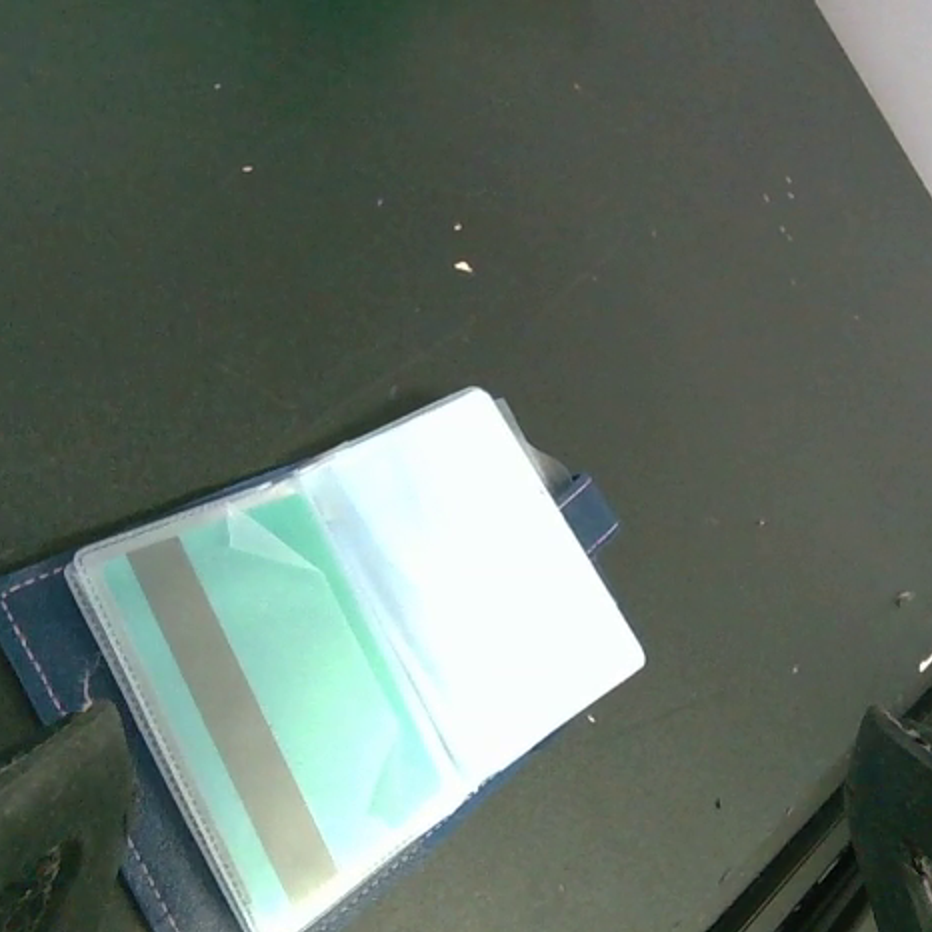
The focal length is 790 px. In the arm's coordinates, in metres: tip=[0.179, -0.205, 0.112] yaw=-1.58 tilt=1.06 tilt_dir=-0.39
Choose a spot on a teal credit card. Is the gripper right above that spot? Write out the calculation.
Teal credit card: pixel (309, 761)
Where the gripper would land: (245, 818)
Offset right in the image ~ 0.013 m
Offset up in the image ~ 0.013 m
Image right, in the arm's axes = (cos(yaw), sin(yaw)) = (cos(-1.58), sin(-1.58)) = (-0.009, -1.000)
Image up, in the arm's axes = (-sin(yaw), cos(yaw)) = (1.000, -0.009)
Move = offset right * image right + offset up * image up = 0.013 * (-0.009, -1.000) + 0.013 * (1.000, -0.009) = (0.013, -0.013) m
Target = tip + move = (0.179, -0.205) + (0.013, -0.013) = (0.192, -0.218) m
Distance to move = sqrt(0.013**2 + (-0.013)**2) = 0.018 m
Lined up (within 0.02 m)? 0.018 < 0.02, so yes
